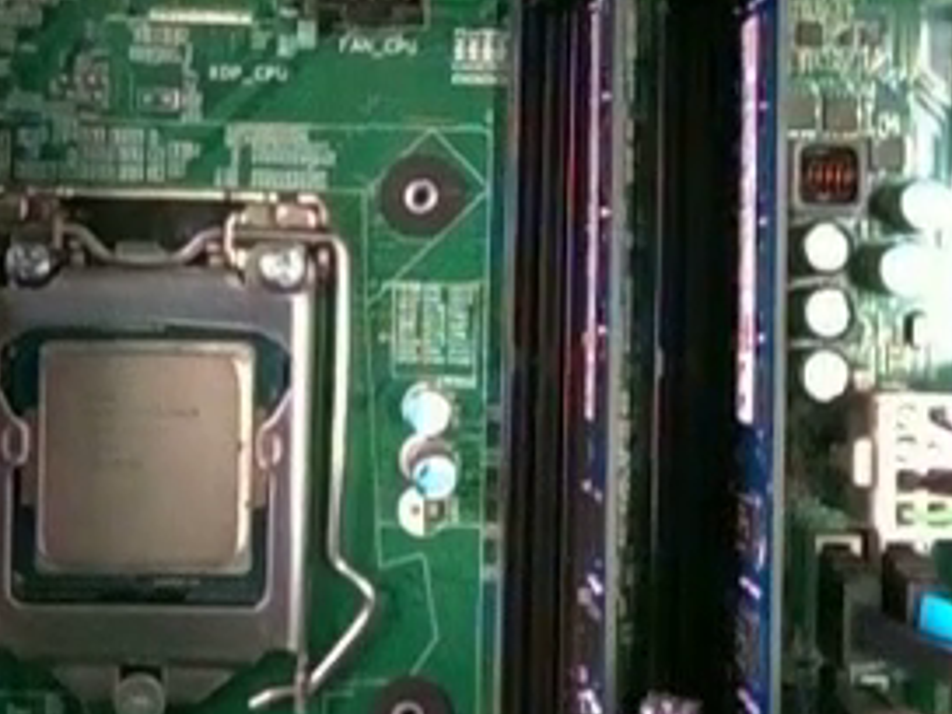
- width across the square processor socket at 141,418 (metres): 0.03
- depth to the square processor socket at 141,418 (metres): 0.19
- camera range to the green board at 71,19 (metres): 0.20
